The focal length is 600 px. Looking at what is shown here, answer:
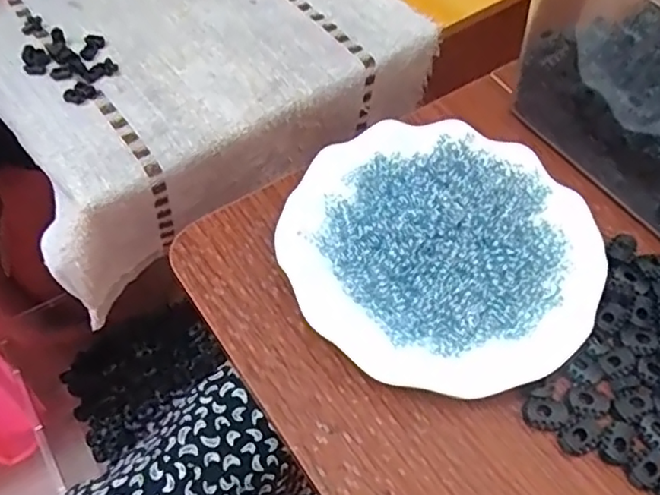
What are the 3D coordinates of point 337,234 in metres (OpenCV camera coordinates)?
(0.005, -0.007, 0.355)

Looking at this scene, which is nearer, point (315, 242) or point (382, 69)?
point (315, 242)

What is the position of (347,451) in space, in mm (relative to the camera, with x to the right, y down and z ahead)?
(9, 107, 315)

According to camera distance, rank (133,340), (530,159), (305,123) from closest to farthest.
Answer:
(530,159), (305,123), (133,340)

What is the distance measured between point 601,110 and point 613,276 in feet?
0.35

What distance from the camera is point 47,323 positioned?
761 mm

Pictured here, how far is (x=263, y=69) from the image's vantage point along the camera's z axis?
19.27 inches

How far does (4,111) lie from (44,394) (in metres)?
0.47

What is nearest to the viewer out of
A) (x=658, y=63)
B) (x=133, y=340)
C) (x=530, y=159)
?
(x=530, y=159)

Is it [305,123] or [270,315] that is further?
[305,123]

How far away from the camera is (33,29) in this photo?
19.23 inches

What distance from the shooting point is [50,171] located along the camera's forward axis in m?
0.43

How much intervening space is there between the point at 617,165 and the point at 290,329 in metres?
0.23

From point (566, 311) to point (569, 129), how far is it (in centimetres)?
13.6

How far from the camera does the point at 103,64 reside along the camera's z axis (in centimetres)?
47.4

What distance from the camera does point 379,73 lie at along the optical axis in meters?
0.52

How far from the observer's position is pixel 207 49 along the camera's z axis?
49.6 cm

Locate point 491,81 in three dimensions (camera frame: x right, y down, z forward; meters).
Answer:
(0.125, -0.129, 0.465)

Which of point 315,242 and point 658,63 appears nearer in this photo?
point 315,242

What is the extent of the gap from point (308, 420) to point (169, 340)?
0.56 meters

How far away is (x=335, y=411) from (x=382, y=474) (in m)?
0.04

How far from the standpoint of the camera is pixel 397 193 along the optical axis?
364mm

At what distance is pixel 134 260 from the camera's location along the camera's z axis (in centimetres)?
49.1
